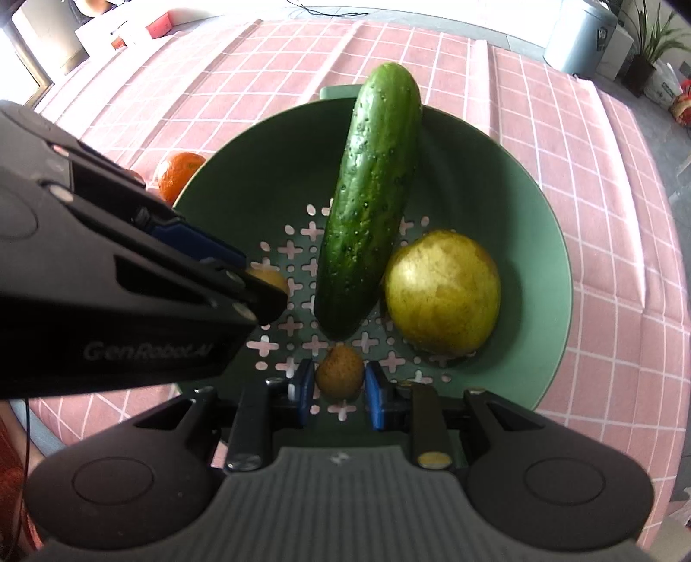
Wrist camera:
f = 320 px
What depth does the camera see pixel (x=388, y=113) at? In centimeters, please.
~13.6 centimeters.
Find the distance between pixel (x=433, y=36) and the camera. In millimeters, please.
~317 millimeters.
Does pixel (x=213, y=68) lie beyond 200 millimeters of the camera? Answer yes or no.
Yes.
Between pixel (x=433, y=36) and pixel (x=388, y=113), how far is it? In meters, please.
~0.327 meters.
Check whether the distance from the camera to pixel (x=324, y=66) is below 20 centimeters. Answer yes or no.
No.
